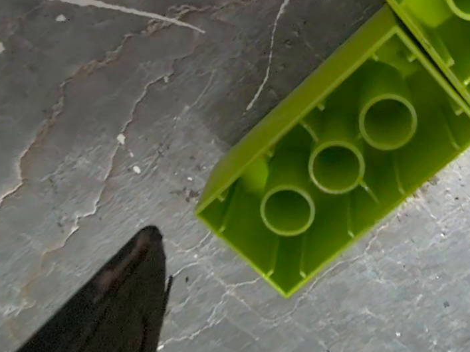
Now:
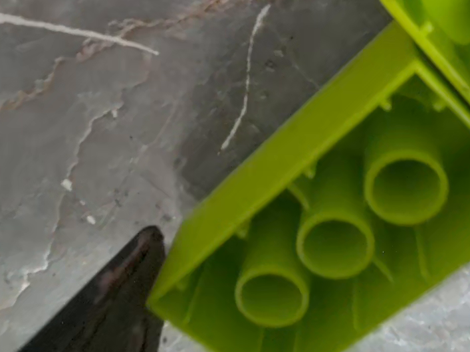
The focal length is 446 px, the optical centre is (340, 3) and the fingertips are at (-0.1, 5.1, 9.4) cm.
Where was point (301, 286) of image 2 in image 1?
[310, 200]
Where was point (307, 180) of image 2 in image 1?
[318, 113]
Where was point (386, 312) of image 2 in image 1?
[372, 221]
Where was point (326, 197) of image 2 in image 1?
[330, 132]
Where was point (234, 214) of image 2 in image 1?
[263, 141]
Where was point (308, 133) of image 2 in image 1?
[318, 82]
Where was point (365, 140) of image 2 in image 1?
[359, 86]
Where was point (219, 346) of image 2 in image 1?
[246, 250]
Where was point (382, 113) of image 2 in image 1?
[372, 63]
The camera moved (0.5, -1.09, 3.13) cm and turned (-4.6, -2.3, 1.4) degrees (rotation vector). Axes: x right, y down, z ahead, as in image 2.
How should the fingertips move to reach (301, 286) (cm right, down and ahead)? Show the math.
Same point in image 1: (310, 200)
Lens distortion: small
Without the rotation = (310, 200) rotated by (4.6, 2.3, -1.4) degrees = (333, 159)
Parallax in y = 159 - 286 = -127 px
Pixels from centre = 159 - 3 = 156 px
Depth = (focal length * move down - pixels from centre * move ahead) / parallax = (446 * (-1.09) - 156 * 3.13) / (-127) = (-486.14 - 488.28) / (-127) = -974.42 / (-127) = 7.7 cm
Right of the camera ≈ -0.7 cm
Down from the camera ≈ 4.6 cm
Offset = (right, down, depth) - fingertips = (-0.7, 4.6, 7.7) - (-0.1, 5.1, 9.4) = (-0.6, -0.5, -1.7) cm
Would the fingertips close on that exact spot? maybe
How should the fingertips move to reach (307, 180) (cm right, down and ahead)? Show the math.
Same point in image 1: (318, 113)
Lens distortion: small
Without the rotation = (318, 113) rotated by (4.6, 2.3, -1.4) degrees = (338, 76)
Parallax in y = 76 - 180 = -104 px
Pixels from centre = 76 - 3 = 73 px
Depth = (focal length * move down - pixels from centre * move ahead) / parallax = (446 * (-1.09) - 73 * 3.13) / (-104) = (-486.14 - 228.49) / (-104) = -714.63 / (-104) = 6.9 cm
Right of the camera = (x - centre x) * depth / focal length = (307 - 340) * 6.9 / 446 = -0.5 cm
Down from the camera = (y - centre y) * depth / focal length = (180 - 3) * 6.9 / 446 = 2.7 cm
Offset = (right, down, depth) - fingertips = (-0.5, 2.7, 6.9) - (-0.1, 5.1, 9.4) = (-0.4, -2.4, -2.5) cm
Would the fingertips close on that exact spot? no
